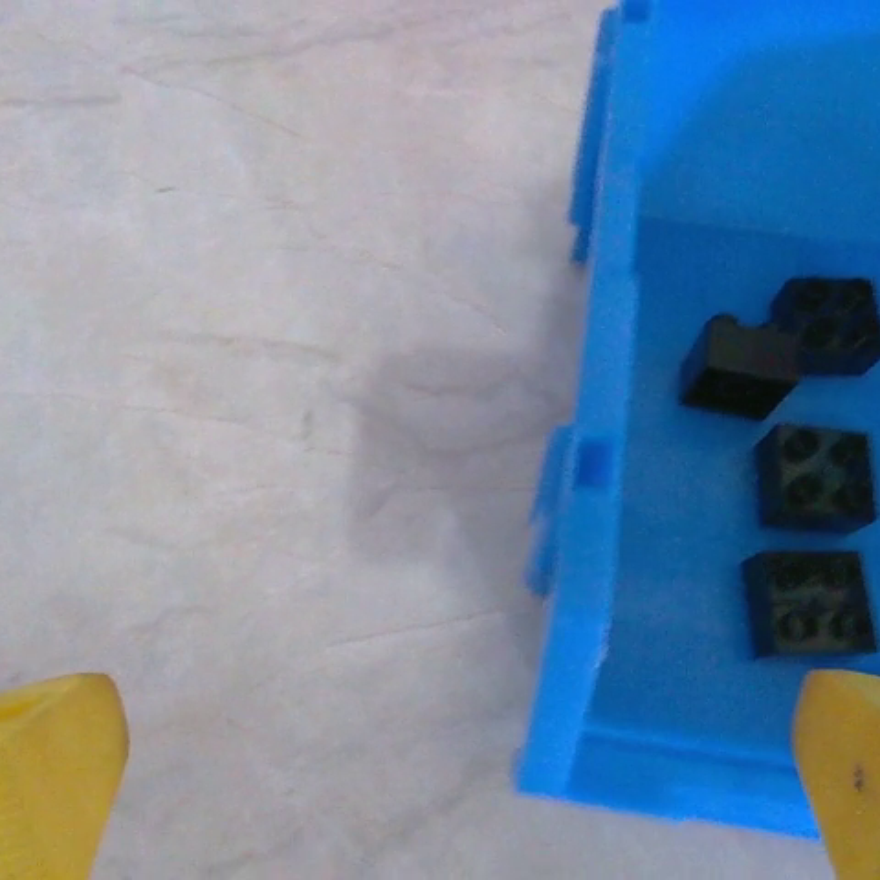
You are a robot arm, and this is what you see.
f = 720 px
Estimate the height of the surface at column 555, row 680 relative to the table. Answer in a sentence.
It's 9.5 cm up.
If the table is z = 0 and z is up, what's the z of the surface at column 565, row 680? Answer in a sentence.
It's 9.5 cm up.
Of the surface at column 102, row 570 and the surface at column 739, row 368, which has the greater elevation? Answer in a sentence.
It's the surface at column 739, row 368.
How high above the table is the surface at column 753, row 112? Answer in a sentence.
Its height is 5.0 cm.
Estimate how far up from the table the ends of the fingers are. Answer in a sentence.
The tips are 15.1 cm up.
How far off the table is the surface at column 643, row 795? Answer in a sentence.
It's 5.6 cm up.
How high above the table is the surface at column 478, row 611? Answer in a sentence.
It's 0.0 cm up.
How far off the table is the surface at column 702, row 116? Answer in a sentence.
It's 4.8 cm up.
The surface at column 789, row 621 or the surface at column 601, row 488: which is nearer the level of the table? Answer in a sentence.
The surface at column 789, row 621 is lower.
